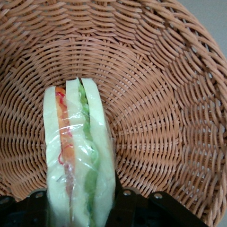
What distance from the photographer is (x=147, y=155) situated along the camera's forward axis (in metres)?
0.195

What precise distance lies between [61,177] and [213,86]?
0.439 feet

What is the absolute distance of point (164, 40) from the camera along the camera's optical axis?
156mm

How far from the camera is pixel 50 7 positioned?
0.157m

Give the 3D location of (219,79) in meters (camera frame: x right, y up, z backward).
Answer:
(0.082, 0.026, -0.141)

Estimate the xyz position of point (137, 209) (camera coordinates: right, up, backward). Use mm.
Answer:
(14, -55, -103)

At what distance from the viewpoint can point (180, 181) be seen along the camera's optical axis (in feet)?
0.627

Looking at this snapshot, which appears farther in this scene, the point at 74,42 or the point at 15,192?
the point at 15,192

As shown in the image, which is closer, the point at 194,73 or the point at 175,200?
the point at 175,200

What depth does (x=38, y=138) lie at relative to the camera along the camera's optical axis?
20.3 cm

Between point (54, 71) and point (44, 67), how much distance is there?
1.1 centimetres

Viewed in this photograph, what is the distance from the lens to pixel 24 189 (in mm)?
210

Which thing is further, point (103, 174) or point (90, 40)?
point (90, 40)

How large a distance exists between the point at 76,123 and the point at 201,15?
16.5 cm

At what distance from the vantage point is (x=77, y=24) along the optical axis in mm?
173

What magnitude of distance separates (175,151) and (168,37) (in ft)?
0.373

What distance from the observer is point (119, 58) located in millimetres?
185
